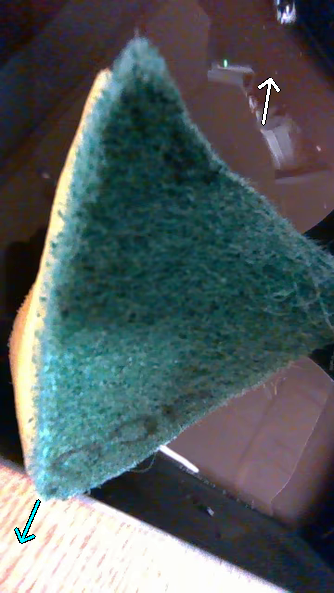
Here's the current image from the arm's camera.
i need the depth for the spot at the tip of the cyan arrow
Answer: approx. 92mm
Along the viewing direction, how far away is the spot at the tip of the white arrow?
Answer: approx. 129mm
